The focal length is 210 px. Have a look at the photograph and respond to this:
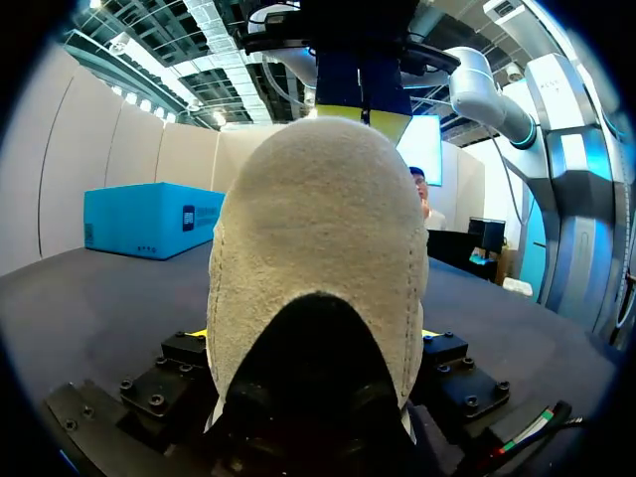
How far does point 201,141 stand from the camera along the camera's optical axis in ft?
7.006

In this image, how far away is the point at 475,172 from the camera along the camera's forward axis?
2.110 meters

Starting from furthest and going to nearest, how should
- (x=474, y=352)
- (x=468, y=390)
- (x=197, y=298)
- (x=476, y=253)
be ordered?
1. (x=476, y=253)
2. (x=197, y=298)
3. (x=474, y=352)
4. (x=468, y=390)

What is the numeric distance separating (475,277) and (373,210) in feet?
1.492

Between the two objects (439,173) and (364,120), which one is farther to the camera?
(439,173)

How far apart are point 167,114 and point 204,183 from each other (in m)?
4.421

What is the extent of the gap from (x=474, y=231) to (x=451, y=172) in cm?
75.9

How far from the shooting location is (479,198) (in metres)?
2.172

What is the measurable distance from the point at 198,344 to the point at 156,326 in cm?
11.9

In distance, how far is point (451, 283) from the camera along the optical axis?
1.042 ft

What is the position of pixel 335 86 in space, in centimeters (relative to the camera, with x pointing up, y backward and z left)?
(7.3, -7.8, -0.9)

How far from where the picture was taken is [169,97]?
368.8 centimetres

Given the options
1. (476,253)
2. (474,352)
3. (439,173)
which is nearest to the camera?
(474,352)

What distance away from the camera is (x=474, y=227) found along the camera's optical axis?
201.1 centimetres

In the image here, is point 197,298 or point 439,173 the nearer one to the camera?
point 197,298

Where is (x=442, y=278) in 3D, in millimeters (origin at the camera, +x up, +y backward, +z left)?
(-69, -348, -242)

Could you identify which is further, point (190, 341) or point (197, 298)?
point (197, 298)

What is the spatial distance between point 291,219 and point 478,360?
0.184 m

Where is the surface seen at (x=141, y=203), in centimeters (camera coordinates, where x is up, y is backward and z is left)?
(7.3, -28.2, 32.1)

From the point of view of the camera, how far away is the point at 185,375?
4.8 centimetres

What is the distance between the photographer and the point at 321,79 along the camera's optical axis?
0.079 m

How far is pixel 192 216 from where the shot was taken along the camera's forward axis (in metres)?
0.415

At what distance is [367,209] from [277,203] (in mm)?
24
